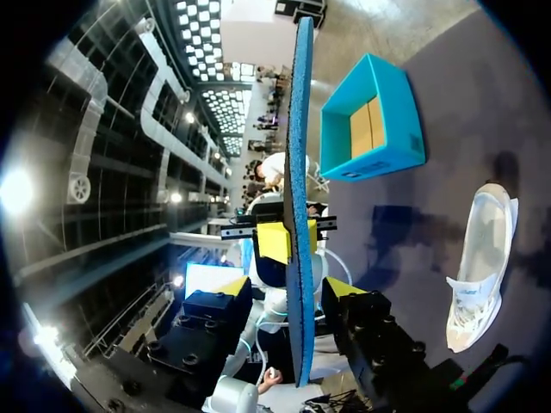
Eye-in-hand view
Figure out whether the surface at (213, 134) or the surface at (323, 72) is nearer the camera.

The surface at (323, 72)

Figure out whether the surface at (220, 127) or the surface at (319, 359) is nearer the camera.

The surface at (319, 359)

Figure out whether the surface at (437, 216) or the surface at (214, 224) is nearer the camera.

The surface at (437, 216)

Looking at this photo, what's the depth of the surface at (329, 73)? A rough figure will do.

269 cm

